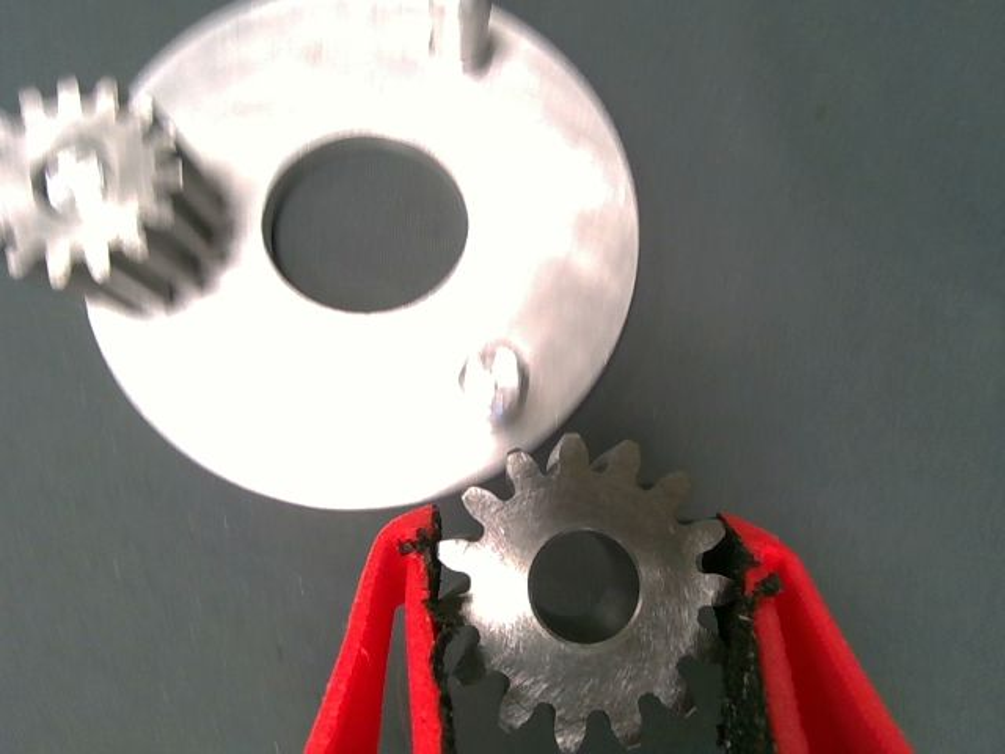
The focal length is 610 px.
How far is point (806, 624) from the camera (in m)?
0.072
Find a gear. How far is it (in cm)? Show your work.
Position in the image: (573, 676)
Opposite edges: (479, 633), (713, 546)
Size in pixels = √((713 − 479)² + (633 − 546)²) = 250 px
True size ≈ 3.3 cm
Distance from the camera = focal length × true size ÷ size in pixels = 610 × 3.3 ÷ 250 = 8.1 cm
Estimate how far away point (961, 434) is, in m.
0.157
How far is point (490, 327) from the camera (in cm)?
14.8
